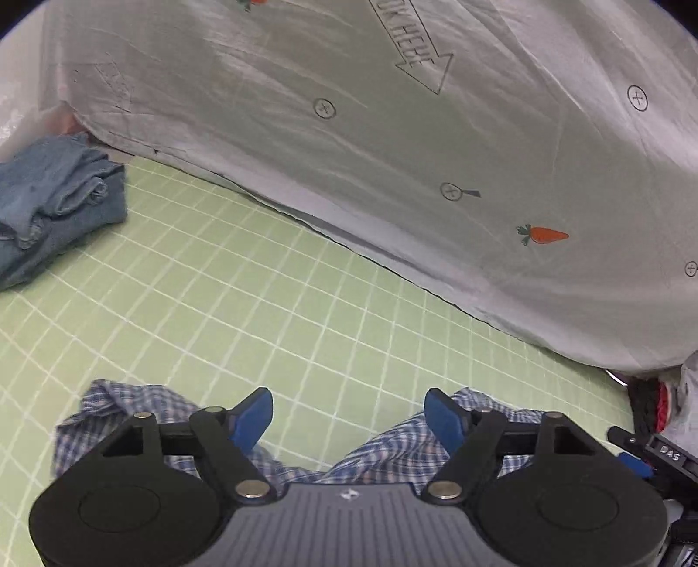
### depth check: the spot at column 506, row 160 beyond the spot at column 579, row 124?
yes

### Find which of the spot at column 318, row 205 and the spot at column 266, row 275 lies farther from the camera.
The spot at column 318, row 205, it's more distant.

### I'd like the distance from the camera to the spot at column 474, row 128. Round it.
28 cm or so.

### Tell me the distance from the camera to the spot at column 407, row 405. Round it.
Looks like 33 cm.

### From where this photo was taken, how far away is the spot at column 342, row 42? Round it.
That's 25 cm.

